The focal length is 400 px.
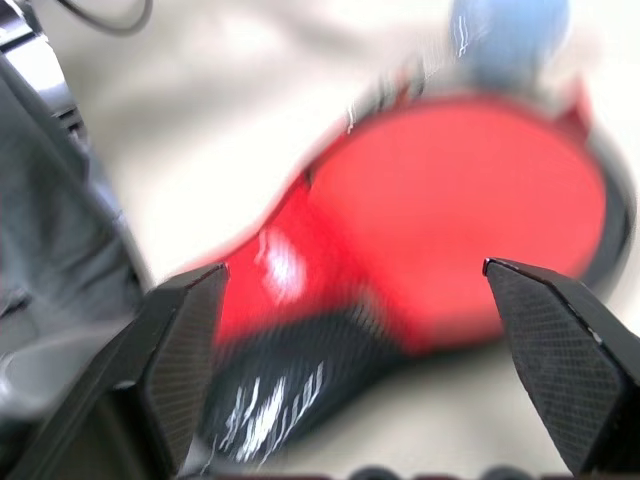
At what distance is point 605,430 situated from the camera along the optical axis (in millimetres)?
63

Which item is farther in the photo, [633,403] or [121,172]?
[121,172]

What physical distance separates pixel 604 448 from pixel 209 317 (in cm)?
7.7

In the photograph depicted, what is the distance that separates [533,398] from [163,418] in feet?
0.244

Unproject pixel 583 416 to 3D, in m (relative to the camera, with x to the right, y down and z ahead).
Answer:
(0.047, 0.031, 0.067)

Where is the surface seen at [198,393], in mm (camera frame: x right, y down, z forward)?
(-24, 31, 79)

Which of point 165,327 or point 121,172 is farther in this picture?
point 121,172

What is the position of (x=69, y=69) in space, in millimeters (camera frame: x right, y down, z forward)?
(-230, -160, 365)

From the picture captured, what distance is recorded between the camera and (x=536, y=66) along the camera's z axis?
0.241 meters

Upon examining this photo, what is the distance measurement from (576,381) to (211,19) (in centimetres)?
37.6

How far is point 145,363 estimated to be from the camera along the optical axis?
0.198ft

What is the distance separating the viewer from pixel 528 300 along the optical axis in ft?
0.279

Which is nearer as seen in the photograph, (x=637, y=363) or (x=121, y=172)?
(x=637, y=363)

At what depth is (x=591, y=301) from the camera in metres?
0.073

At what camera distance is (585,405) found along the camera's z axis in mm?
67

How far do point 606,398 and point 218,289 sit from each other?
3.13 inches

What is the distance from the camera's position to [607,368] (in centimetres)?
6.2

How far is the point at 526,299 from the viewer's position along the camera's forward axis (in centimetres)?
8.6

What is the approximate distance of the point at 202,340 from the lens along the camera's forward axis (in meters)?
0.082
